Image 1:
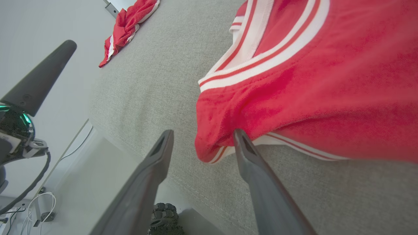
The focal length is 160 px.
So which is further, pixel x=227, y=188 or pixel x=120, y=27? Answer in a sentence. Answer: Pixel x=120, y=27 is further away.
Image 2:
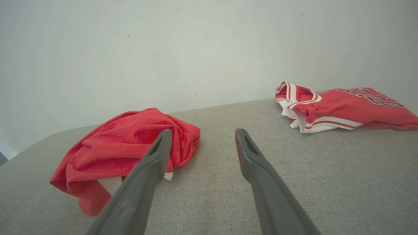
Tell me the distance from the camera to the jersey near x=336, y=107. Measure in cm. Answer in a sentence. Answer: The camera is 24.4 centimetres from the jersey near x=336, y=107.
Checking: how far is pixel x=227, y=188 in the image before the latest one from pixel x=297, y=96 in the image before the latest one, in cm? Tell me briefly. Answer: Estimated: 9.1 centimetres.
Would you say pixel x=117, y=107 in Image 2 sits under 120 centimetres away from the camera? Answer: Yep
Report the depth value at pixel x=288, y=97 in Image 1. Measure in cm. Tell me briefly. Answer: Roughly 10.0 centimetres from the viewpoint.
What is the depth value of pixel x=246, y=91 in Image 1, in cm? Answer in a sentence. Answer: I'd say 10.6 centimetres.
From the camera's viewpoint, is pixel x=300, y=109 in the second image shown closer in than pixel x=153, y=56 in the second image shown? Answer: Yep
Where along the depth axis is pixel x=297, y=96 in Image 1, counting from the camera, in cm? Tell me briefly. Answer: 9.8 centimetres, roughly.
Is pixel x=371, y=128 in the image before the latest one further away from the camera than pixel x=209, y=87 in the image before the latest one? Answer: Nope
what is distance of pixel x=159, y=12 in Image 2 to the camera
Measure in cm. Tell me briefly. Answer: Estimated at 50.7 centimetres.
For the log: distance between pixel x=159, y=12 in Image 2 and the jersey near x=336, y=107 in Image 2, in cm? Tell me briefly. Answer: Close to 56.4 centimetres.
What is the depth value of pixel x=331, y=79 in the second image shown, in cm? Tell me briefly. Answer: Roughly 55.2 centimetres.
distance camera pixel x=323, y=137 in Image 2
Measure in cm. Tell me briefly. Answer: 25.8 centimetres, roughly.
